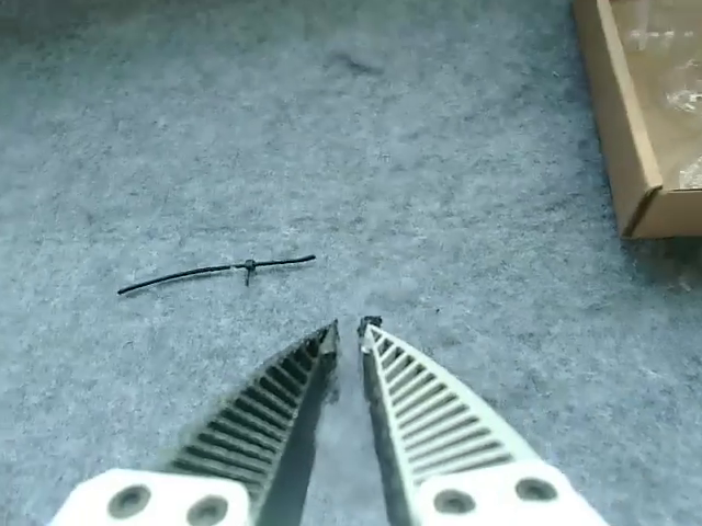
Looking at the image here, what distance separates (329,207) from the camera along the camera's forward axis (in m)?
0.259

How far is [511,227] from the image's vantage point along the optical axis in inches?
9.12

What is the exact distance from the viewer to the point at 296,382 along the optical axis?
10.9 centimetres

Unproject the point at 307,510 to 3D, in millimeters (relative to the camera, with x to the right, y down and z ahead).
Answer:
(-17, 101, 202)

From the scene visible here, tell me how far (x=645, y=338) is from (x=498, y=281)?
6.1 centimetres

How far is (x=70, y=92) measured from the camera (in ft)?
1.118

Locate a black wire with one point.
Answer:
(197, 272)

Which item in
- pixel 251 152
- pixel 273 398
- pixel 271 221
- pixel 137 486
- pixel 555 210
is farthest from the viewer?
pixel 251 152

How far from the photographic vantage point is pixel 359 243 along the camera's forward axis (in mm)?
246

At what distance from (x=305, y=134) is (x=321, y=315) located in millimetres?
109

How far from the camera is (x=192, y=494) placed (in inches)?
2.93

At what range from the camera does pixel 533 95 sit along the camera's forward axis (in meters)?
0.256

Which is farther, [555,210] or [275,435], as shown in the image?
[555,210]

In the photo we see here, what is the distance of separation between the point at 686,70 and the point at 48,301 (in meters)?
0.353

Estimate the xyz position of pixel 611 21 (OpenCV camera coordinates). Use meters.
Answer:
(0.113, -0.104, 0.215)

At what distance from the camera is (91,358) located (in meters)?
0.255

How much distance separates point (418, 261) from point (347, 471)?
3.86 inches

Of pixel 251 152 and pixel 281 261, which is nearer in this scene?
pixel 281 261
